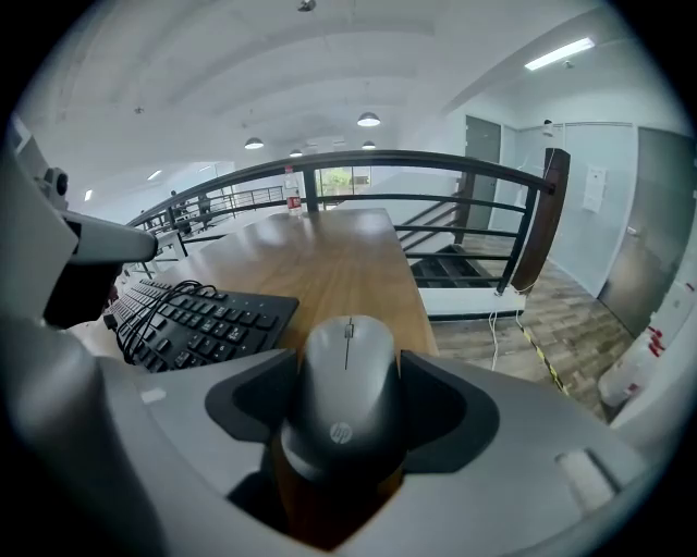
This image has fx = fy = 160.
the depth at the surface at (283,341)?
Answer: 14.9 cm.
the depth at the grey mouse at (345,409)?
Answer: 6.4 cm.
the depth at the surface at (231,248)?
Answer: 40.5 cm.
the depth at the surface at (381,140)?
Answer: 452.7 cm.
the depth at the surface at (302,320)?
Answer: 17.3 cm.
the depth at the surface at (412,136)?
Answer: 330.5 cm.
